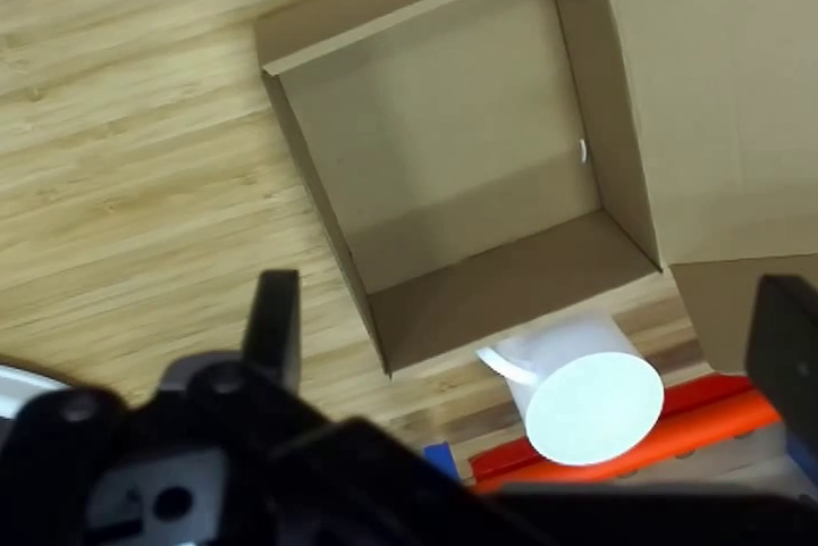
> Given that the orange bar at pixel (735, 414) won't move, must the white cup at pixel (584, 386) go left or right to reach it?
right
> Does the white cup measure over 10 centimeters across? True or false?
false
